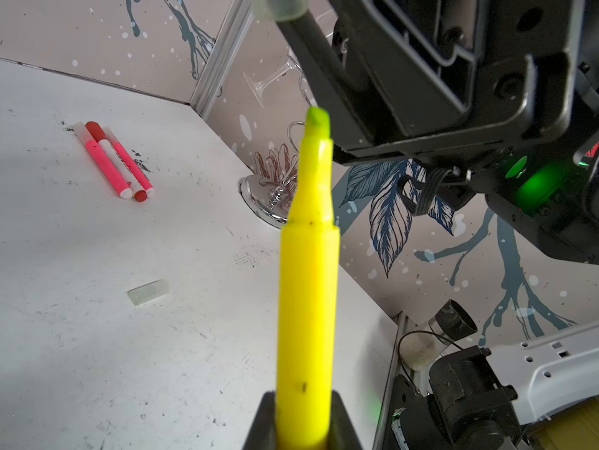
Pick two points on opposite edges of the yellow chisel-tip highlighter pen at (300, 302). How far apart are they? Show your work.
Real span ≈ 1.4 cm
Opposite edges: (279, 302), (335, 304)
Apparent span = √((335 - 279)² + (304 - 302)²) = 56 px
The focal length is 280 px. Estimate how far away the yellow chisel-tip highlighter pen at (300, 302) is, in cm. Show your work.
Depth = focal length · real span / apparent span = 280 · 1.4 / 56 = 7.0 cm
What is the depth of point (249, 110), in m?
0.72
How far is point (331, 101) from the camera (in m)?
0.11
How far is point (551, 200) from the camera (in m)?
0.17
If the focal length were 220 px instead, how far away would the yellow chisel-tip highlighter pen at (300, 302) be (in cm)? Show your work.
Depth = focal length · real span / apparent span = 220 · 1.4 / 56 = 5.5 cm
